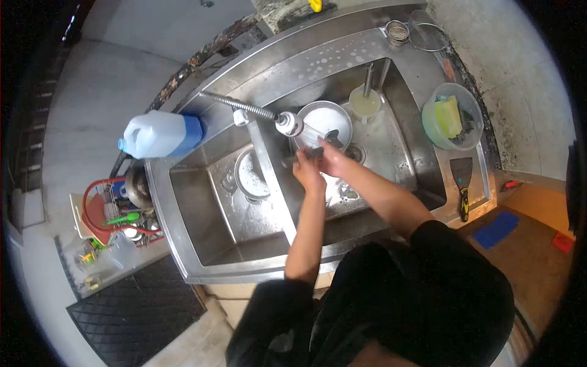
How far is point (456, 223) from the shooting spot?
41.2 cm

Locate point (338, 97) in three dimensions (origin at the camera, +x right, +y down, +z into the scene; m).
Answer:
(0.209, -0.418, 0.779)

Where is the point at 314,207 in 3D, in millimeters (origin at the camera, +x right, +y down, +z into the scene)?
(48, 43, 432)

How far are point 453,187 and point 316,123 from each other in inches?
22.43

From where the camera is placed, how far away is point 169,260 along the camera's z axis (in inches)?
62.28

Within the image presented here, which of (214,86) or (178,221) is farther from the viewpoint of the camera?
(178,221)

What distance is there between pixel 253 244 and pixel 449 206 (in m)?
0.966

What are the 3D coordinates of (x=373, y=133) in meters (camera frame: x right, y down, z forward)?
(0.356, -0.245, 0.757)

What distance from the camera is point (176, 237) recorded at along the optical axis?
2.697 feet

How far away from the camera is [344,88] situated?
28.80 inches

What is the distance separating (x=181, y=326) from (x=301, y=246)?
2118mm

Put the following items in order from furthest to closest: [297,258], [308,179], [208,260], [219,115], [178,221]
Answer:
[208,260] > [178,221] > [219,115] > [308,179] > [297,258]

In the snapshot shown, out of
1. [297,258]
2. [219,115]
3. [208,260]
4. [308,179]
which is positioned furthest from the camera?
[208,260]

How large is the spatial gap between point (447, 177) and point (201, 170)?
117.4cm

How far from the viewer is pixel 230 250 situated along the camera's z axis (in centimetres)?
102.2

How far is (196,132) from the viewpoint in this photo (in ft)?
2.152

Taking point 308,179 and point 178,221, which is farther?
point 178,221

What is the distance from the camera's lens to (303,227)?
425mm

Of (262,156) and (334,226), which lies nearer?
(262,156)

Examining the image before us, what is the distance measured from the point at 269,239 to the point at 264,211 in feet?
0.564

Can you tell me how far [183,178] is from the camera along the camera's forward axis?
3.011ft

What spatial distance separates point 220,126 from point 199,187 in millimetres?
473

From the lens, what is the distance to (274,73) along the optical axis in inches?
21.68
